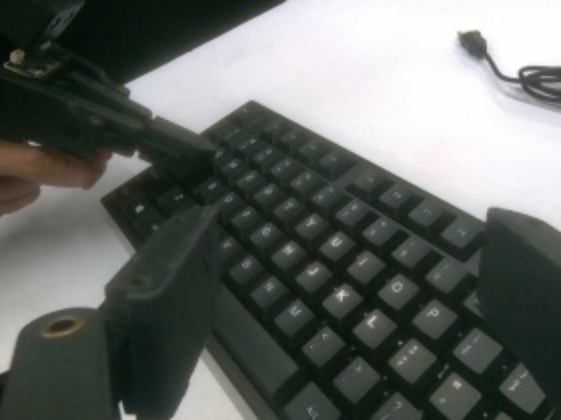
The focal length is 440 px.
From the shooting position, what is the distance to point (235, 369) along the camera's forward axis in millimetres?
180

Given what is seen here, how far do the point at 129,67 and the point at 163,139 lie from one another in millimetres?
275

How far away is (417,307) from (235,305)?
0.080 m

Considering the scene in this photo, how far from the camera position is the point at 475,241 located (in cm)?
18.4

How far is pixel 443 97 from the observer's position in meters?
0.301

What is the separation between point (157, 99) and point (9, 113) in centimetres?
19.1

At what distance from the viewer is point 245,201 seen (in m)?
0.250

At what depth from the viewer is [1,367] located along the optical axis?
0.766 feet

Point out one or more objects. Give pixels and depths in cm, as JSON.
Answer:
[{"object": "loose USB plug", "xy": [471, 43], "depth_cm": 32.7}, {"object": "black keyboard", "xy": [327, 257], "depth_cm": 20.0}]

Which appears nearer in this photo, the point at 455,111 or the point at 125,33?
the point at 455,111

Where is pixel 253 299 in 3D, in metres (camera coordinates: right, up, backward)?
(-0.012, -0.040, -0.196)

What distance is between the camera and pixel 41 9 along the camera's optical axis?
0.218 meters

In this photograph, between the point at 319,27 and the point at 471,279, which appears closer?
the point at 471,279

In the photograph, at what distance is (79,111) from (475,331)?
0.686 feet

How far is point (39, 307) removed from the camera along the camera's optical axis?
25.7cm

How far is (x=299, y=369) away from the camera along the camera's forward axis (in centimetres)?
16.8

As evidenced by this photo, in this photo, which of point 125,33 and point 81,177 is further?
point 125,33

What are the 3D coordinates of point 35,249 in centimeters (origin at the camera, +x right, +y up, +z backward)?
(-15.9, -2.5, -29.4)
